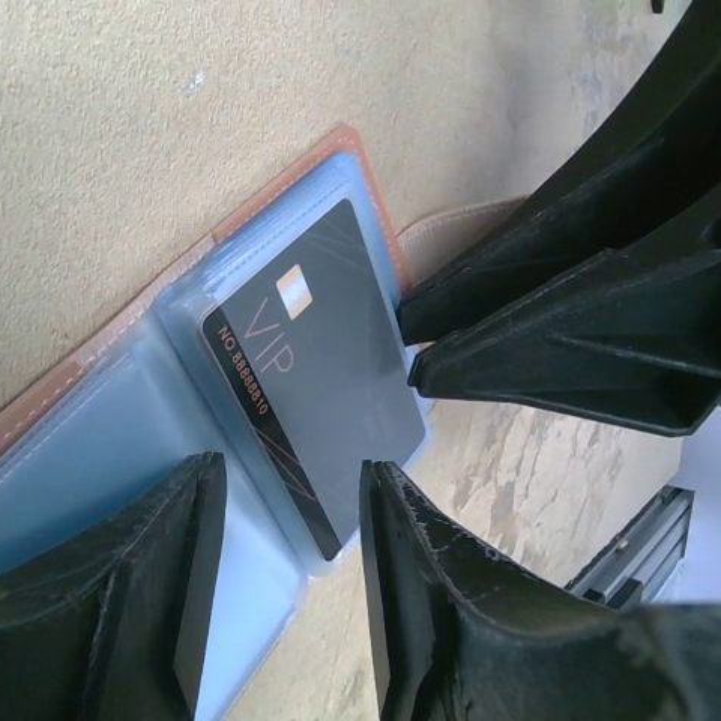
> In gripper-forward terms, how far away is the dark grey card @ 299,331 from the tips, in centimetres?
The axial distance from the jaws to the dark grey card @ 299,331 is 3.1 centimetres.
